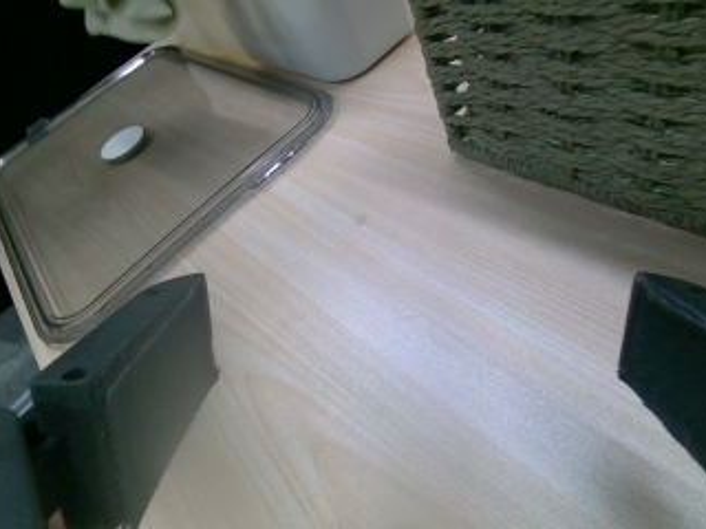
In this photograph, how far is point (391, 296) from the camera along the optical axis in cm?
18.2

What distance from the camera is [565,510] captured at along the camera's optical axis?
0.119m

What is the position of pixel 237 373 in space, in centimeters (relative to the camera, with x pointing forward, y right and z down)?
(18.9, -4.5, 4.3)

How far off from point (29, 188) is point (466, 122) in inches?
13.73

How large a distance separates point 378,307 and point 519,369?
5.7cm

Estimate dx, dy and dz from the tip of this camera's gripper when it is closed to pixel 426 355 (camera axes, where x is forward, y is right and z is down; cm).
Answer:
(5.0, 1.1, 2.5)

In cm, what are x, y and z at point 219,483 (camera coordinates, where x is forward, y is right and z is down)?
(16.3, -4.5, 7.4)

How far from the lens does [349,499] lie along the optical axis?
14.3 centimetres

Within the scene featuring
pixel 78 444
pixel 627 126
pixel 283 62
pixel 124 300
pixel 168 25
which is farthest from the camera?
pixel 283 62

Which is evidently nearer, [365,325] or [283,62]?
[365,325]

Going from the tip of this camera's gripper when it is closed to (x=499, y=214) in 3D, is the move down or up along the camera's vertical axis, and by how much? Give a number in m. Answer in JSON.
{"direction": "up", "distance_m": 0.026}

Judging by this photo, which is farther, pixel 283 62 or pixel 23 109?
pixel 23 109

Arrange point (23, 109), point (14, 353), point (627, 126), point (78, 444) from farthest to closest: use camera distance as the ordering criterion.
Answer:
point (14, 353) > point (23, 109) > point (627, 126) > point (78, 444)

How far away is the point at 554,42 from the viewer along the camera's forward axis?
138mm

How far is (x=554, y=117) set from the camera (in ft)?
0.519

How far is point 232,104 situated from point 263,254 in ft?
0.516

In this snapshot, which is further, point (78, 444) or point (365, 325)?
point (365, 325)

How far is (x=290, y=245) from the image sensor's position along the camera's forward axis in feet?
0.734

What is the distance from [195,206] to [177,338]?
0.675 ft

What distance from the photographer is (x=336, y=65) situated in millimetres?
284

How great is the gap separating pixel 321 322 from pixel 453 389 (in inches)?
2.39

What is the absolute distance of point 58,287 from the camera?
0.274 m

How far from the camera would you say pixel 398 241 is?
19.8cm

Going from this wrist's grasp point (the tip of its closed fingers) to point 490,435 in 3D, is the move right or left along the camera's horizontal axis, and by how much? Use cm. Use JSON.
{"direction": "right", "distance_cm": 2.6}

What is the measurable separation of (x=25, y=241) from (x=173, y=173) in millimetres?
112

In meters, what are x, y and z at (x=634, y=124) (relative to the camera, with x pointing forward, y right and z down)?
(0.137, 0.083, -0.042)

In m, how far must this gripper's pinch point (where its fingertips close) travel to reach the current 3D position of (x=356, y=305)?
0.076
